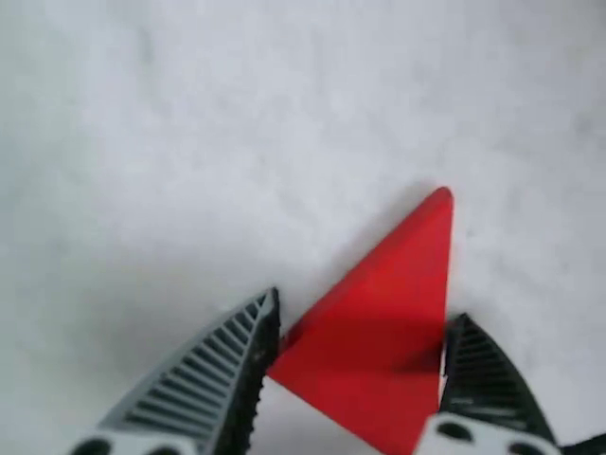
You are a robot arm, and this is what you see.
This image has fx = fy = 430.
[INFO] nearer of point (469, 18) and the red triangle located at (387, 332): Point (469, 18)
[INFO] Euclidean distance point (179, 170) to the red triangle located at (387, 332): 6.8 cm
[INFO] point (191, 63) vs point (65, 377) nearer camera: Point (191, 63)
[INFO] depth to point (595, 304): 11.4 cm
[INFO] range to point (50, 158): 10.1 cm
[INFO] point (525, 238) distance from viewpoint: 10.6 cm
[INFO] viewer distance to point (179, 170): 10.0 cm
